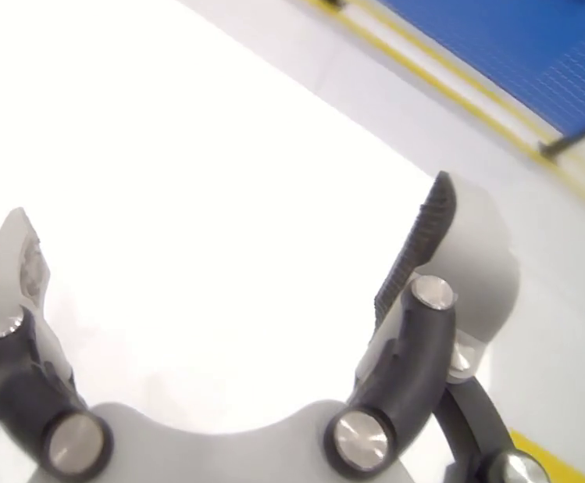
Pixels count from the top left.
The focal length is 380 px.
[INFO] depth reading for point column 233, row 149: 14 inches
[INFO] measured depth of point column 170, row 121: 13 inches
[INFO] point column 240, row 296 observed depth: 12 inches
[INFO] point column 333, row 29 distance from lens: 67 inches
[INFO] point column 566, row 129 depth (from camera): 81 inches
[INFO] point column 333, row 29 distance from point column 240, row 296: 70 inches
